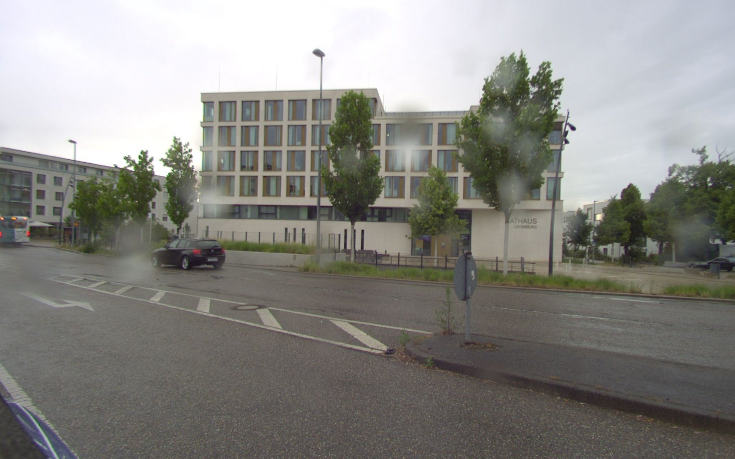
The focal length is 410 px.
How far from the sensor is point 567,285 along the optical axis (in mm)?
12736

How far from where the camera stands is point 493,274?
1465 cm

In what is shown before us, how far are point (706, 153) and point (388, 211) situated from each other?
4114 centimetres

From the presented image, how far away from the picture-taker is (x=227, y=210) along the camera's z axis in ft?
181

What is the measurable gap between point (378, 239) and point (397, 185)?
722 centimetres

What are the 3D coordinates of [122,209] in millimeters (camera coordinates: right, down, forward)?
(-19535, -1591, 32500)

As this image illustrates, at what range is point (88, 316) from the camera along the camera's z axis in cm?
776

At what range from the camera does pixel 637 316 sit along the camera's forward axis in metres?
7.86

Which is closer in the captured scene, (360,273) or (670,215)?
(360,273)

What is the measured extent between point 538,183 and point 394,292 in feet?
22.6

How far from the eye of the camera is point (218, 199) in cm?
5475

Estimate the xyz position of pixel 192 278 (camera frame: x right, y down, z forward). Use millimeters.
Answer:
(-6572, 1804, 15266)

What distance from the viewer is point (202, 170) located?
55517mm

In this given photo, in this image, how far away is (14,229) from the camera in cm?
4273

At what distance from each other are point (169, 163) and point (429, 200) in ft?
56.6

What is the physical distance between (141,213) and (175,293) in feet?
69.8

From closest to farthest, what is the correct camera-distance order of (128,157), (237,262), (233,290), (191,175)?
(233,290) → (237,262) → (191,175) → (128,157)

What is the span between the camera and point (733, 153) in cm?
5153

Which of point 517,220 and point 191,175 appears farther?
point 517,220

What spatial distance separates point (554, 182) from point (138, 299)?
19.1 metres

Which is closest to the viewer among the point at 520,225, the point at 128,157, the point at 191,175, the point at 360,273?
the point at 360,273

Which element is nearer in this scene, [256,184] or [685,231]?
[685,231]

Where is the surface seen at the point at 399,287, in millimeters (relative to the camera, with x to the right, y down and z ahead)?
(1007, 1766, 12828)
